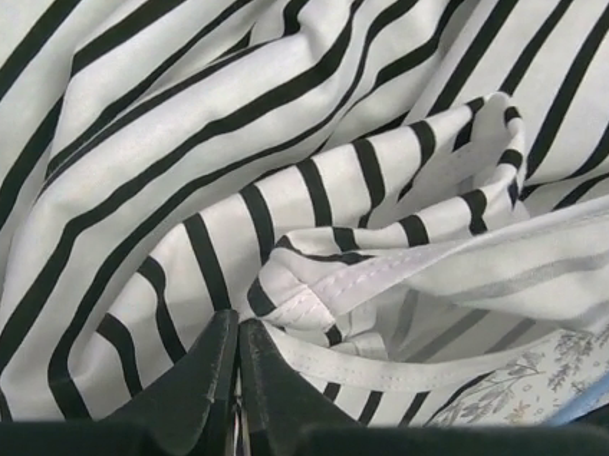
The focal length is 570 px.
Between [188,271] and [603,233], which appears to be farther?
[603,233]

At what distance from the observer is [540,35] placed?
201 millimetres

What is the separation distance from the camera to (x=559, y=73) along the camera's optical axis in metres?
0.20

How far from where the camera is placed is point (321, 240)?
0.509ft

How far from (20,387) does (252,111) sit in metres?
0.10

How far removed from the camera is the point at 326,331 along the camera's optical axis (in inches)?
6.07

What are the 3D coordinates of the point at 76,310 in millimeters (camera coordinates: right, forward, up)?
(-63, 149, -23)

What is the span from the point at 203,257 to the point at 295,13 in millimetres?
77

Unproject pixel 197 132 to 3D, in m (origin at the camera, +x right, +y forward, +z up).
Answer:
(-0.030, 0.156, 0.026)

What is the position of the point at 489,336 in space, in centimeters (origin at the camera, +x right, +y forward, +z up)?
(6.7, 21.3, -4.0)

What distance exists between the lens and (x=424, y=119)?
19.4cm

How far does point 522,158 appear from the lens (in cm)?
17.4

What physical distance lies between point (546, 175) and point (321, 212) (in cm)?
9.3

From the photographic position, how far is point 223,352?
0.11 meters

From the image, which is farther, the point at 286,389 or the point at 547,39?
the point at 547,39

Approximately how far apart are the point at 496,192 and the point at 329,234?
49 mm

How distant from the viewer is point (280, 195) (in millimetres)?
161

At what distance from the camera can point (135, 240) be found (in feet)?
0.51

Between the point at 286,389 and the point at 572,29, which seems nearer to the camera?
the point at 286,389

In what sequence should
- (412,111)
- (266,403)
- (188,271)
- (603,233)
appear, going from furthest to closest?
(412,111)
(603,233)
(188,271)
(266,403)

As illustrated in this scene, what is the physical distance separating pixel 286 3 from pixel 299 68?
2.1 cm

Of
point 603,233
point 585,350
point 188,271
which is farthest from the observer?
point 585,350

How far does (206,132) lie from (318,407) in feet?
0.31
